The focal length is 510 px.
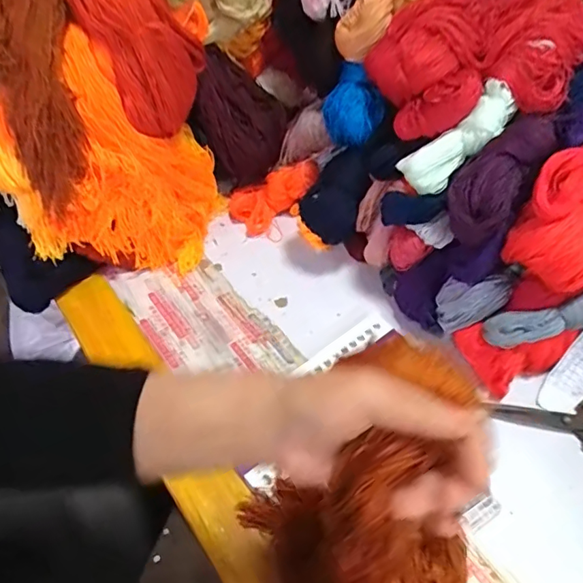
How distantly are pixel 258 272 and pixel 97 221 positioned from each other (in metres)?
0.207

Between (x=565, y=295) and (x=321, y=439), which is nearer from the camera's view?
(x=321, y=439)

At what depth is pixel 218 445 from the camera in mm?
303

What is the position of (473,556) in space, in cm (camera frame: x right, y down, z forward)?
(16.7, 24.3, 47.0)

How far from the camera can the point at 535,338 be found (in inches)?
21.47

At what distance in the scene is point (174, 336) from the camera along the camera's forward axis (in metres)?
0.610

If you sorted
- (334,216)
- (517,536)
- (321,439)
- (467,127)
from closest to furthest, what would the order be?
(321,439)
(517,536)
(467,127)
(334,216)

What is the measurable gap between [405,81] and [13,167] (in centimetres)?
44.8

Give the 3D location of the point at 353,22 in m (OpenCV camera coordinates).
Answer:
(0.071, -0.312, 0.592)

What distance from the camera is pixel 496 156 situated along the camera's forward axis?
50.3 centimetres

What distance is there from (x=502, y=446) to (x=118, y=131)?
0.541 meters

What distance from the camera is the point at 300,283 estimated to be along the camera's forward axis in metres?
0.667

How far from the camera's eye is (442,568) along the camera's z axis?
0.405 metres

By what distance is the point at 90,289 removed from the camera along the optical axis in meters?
0.643

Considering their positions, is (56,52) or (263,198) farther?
(263,198)

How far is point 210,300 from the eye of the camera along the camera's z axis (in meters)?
0.642

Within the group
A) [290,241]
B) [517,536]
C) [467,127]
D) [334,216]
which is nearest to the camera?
[517,536]

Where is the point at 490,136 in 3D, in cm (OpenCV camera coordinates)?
(20.3, -15.8, 52.3)

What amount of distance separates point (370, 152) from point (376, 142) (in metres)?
0.015

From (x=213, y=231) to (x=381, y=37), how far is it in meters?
0.318

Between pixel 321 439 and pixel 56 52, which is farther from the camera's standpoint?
pixel 56 52

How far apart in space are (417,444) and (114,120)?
0.510 metres

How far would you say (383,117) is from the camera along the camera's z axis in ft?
1.981
